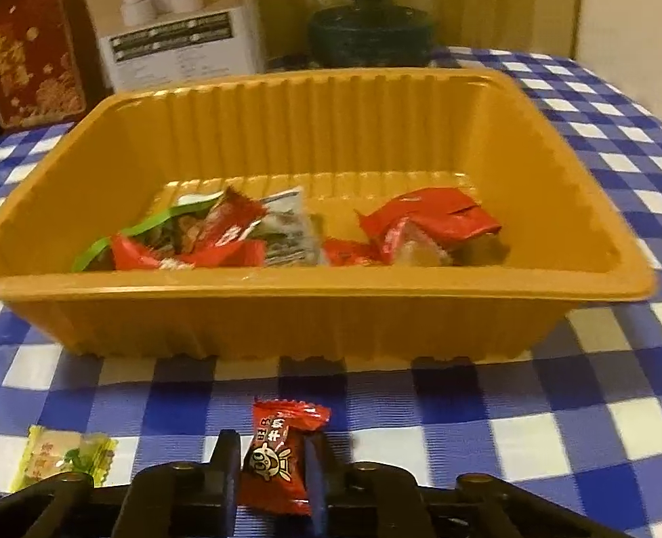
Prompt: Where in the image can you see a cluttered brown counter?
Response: cluttered brown counter not visible

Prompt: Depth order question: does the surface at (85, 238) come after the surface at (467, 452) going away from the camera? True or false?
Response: true

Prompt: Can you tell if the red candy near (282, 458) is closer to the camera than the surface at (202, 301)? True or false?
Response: true

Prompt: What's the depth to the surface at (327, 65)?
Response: 46.1 centimetres

